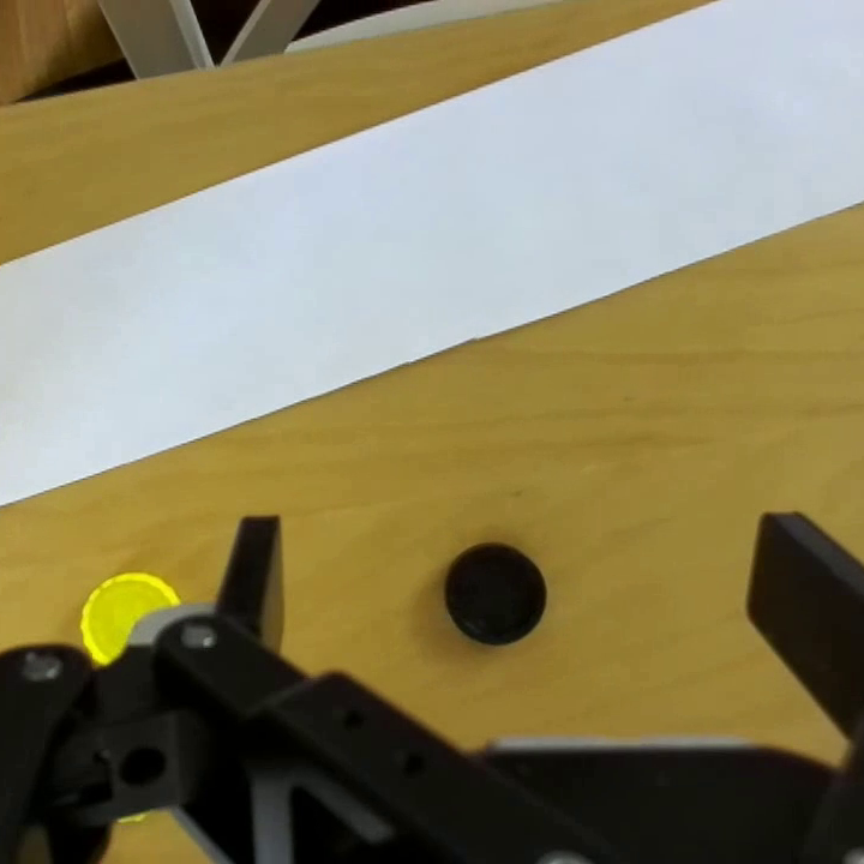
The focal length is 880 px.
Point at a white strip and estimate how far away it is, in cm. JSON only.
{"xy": [760, 112], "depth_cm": 27.6}
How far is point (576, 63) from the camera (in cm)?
27.8
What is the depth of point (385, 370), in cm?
28.1
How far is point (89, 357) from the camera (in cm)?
28.4
